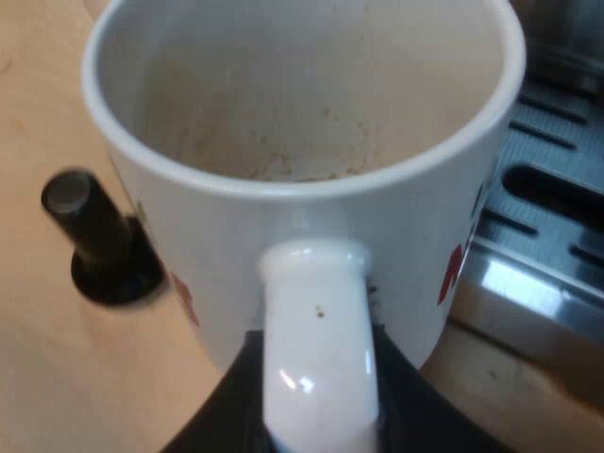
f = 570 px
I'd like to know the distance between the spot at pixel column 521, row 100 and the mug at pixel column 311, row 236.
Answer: The distance of the spot at pixel column 521, row 100 from the mug at pixel column 311, row 236 is about 0.210 m.
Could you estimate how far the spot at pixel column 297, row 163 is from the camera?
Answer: In this image, the depth of the spot at pixel column 297, row 163 is roughly 0.172 m.
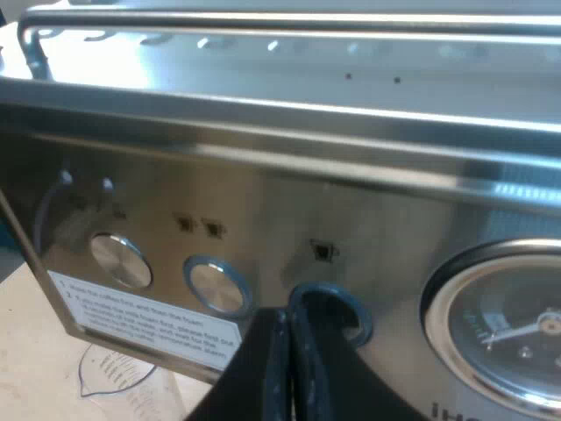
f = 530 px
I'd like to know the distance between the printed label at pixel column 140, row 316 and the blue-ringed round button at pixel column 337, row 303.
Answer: The distance of the printed label at pixel column 140, row 316 from the blue-ringed round button at pixel column 337, row 303 is about 0.068 m.
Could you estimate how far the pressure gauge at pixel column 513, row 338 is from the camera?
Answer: In this image, the depth of the pressure gauge at pixel column 513, row 338 is roughly 0.108 m.
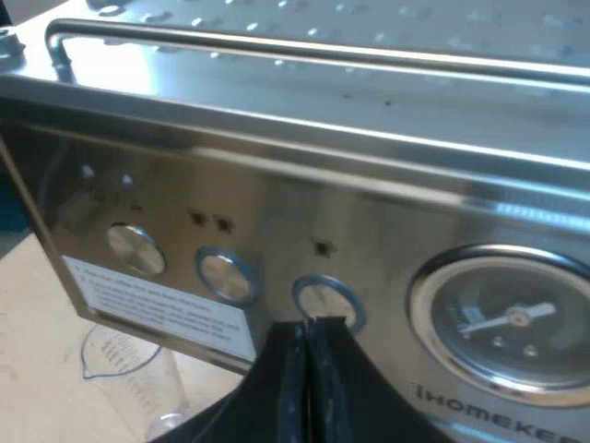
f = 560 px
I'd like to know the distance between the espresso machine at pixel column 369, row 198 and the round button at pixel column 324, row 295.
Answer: The distance of the espresso machine at pixel column 369, row 198 from the round button at pixel column 324, row 295 is about 0.035 m.
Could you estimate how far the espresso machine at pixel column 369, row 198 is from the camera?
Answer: In this image, the depth of the espresso machine at pixel column 369, row 198 is roughly 0.118 m.
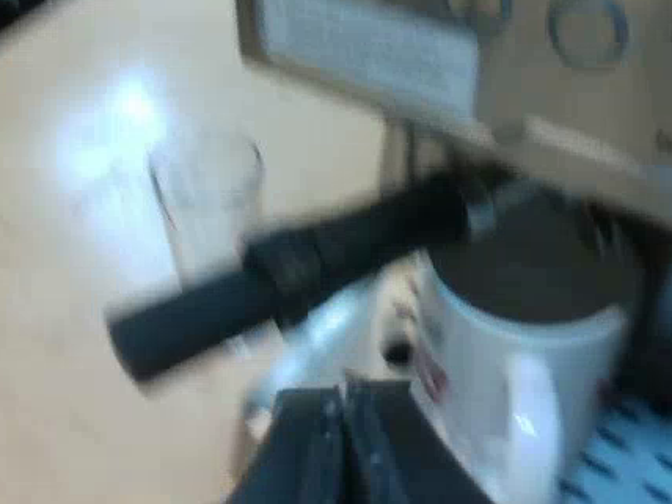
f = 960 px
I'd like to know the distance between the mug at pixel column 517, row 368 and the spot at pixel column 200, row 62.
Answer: The distance of the mug at pixel column 517, row 368 from the spot at pixel column 200, row 62 is about 0.431 m.
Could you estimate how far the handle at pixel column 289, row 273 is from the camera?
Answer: In this image, the depth of the handle at pixel column 289, row 273 is roughly 0.284 m.
